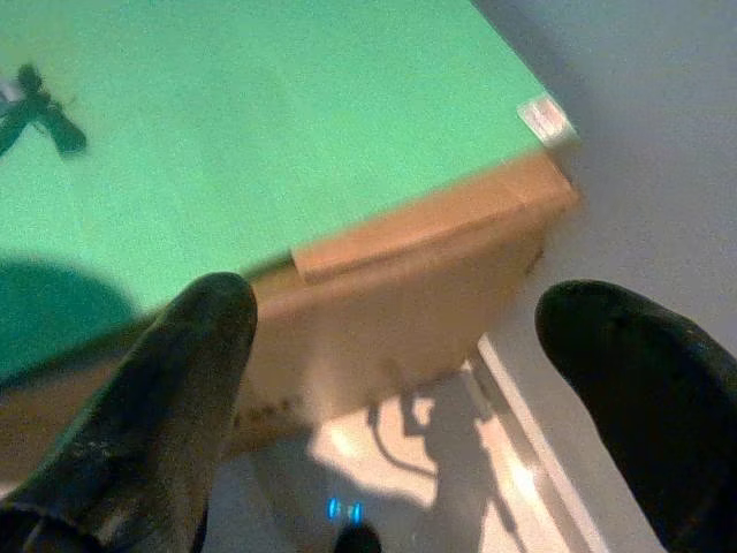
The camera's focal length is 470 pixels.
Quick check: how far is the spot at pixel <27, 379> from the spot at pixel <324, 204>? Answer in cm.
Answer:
Roughly 18.7 cm in a straight line.
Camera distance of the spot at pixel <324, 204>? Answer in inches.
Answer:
Somewhere near 9.9 in.
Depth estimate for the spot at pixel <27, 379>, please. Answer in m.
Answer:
About 0.252 m from the camera.
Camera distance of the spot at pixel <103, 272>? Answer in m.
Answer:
Roughly 0.244 m from the viewpoint.
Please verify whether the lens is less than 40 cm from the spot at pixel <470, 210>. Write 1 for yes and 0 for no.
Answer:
1
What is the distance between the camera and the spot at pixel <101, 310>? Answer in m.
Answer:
The depth is 0.240 m.
